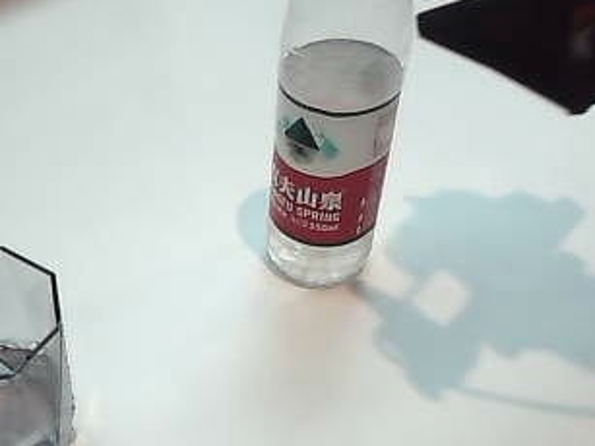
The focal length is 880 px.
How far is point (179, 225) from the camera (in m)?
0.562
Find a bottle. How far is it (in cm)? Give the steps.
Pixel: (349, 10)
Endpoints: (279, 61), (401, 84)
Size in pixels = sqrt((401 - 279)**2 + (84 - 61)**2) = 124 px
True size ~ 6.1 cm
Depth = focal length * true size / size in pixels = 880 * 6.1 / 124 = 43.3 cm
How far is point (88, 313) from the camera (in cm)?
51.5
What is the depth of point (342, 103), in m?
0.427
